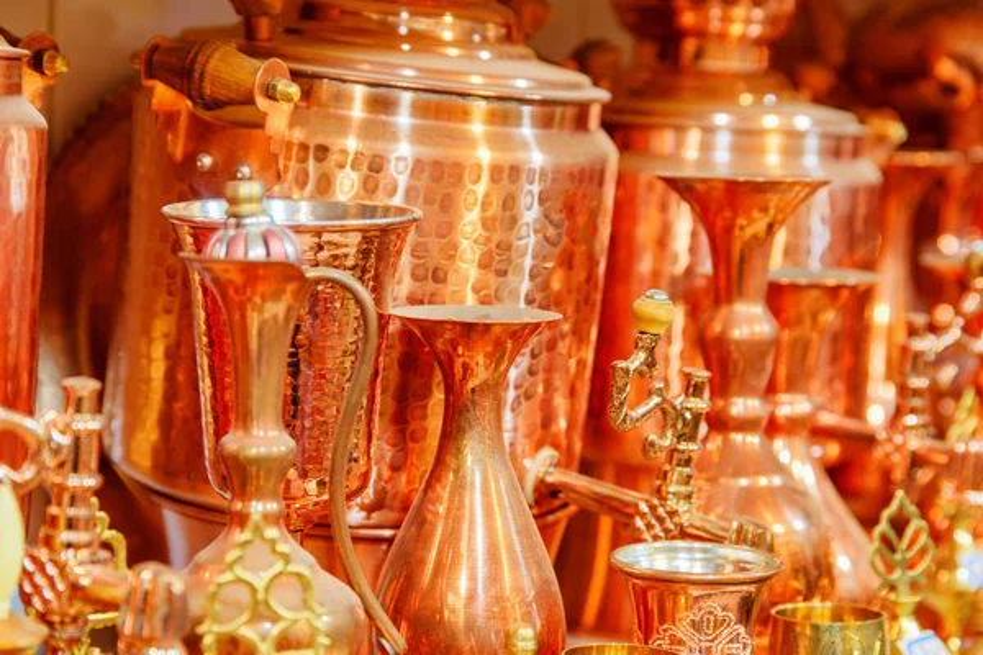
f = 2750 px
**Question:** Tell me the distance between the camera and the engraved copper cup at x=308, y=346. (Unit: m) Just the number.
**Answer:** 1.20

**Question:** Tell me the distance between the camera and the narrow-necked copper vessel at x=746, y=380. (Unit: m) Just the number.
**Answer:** 1.43

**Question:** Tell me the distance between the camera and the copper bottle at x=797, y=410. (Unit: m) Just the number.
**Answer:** 1.50

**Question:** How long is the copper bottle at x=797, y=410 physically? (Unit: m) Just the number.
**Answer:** 0.18

